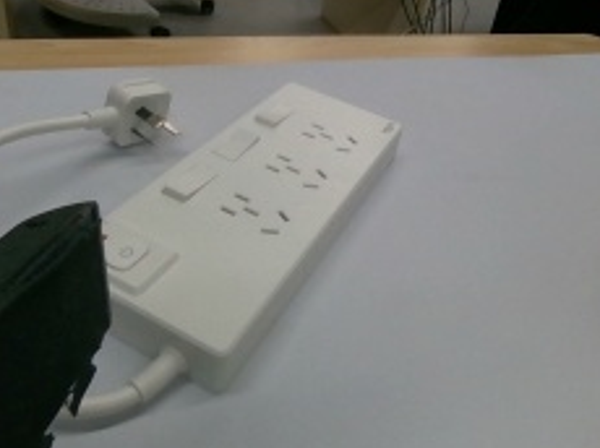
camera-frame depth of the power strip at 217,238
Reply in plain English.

25.7 centimeters, roughly.

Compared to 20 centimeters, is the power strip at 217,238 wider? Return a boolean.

False

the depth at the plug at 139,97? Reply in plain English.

Close to 32.0 centimeters.

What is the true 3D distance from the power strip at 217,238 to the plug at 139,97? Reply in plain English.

Roughly 11.2 centimeters.

